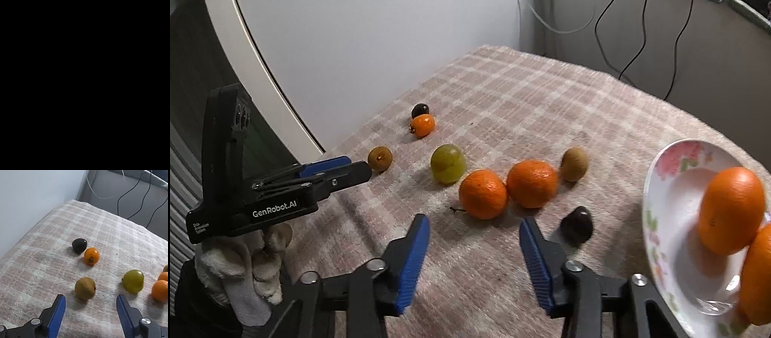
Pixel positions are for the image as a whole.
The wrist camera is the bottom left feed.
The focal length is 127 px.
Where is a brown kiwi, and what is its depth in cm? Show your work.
Location: (85, 288)
Opposite edges: (85, 276), (85, 301)
Size in the image = 301 − 276 = 25 px
True size ≈ 2.8 cm
Distance from the camera = focal length × true size / size in the image = 127 × 2.8 / 25 = 14.2 cm
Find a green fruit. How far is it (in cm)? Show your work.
Location: (133, 281)
Opposite edges: (127, 291), (139, 270)
Size in the image = √((139 − 127)² + (291 − 270)²) = 24 px
True size ≈ 3.5 cm
Distance from the camera = focal length × true size / size in the image = 127 × 3.5 / 24 = 18.5 cm
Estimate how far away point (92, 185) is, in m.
0.542
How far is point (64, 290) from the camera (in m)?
0.149
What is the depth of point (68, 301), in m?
0.141
